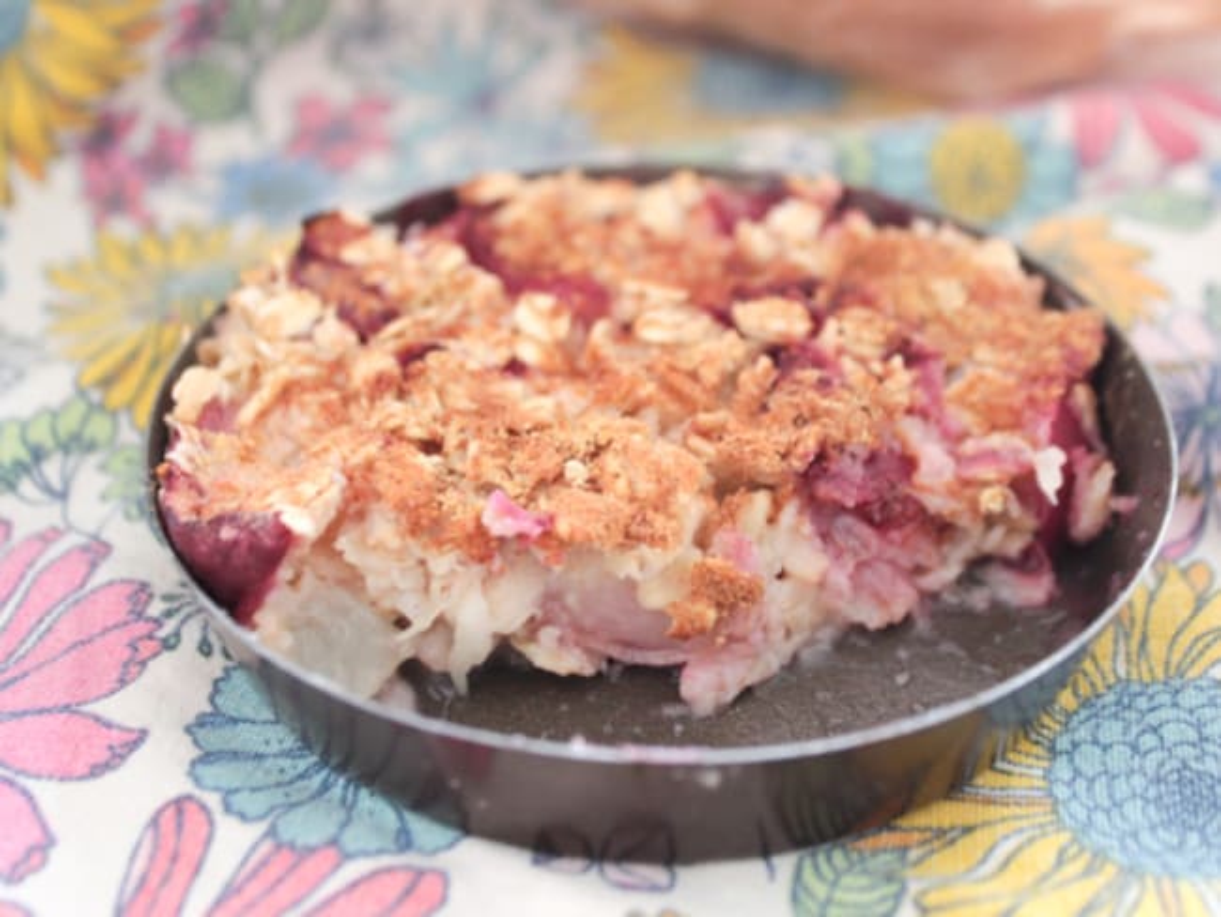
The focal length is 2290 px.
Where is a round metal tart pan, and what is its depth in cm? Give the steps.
Location: (772, 730)
Opposite edges: (337, 767), (1156, 549)
Size in the image = √((1156 - 337)² + (767 - 549)²) = 848 px
Actual size ≈ 9.7 cm
Distance from the camera = focal length · actual size / size in the image = 2290 · 9.7 / 848 = 26.2 cm
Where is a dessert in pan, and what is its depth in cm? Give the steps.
Location: (630, 435)
Opposite edges: (164, 457), (1096, 404)
Size in the image = √((1096 - 164)² + (457 - 404)²) = 934 px
Actual size ≈ 11.9 cm
Distance from the camera = focal length · actual size / size in the image = 2290 · 11.9 / 934 = 29.2 cm
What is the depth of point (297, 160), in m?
0.403
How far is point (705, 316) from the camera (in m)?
0.308
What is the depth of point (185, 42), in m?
0.391
